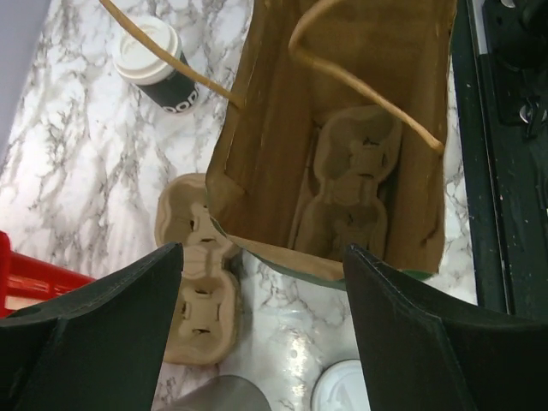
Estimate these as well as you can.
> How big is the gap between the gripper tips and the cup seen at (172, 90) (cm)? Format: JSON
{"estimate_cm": 37.2}
